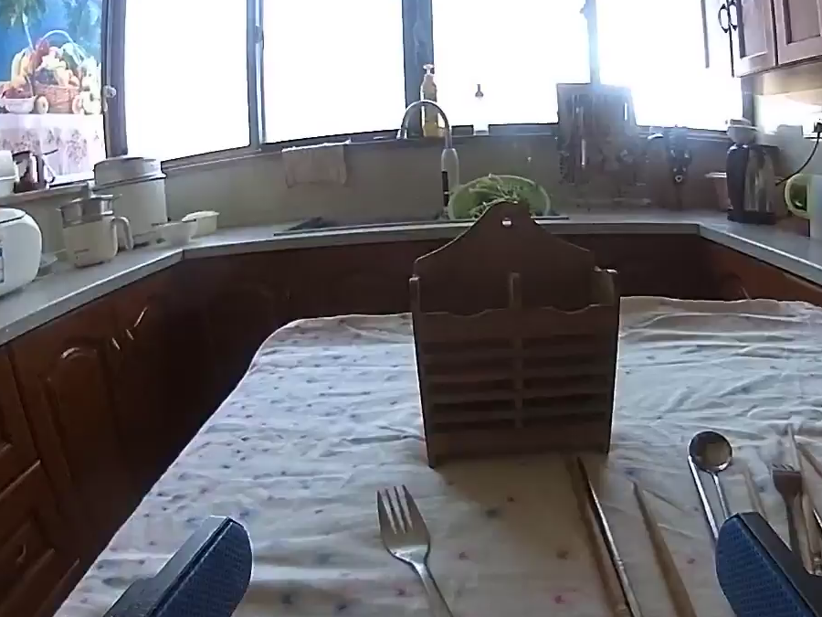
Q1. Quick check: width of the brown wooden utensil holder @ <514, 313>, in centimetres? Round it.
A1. 14 cm

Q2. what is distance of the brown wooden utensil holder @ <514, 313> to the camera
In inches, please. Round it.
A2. 15 in

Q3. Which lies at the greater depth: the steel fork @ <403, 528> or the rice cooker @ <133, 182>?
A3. the rice cooker

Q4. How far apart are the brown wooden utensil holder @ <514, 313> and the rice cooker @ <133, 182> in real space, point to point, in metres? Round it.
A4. 1.72 m

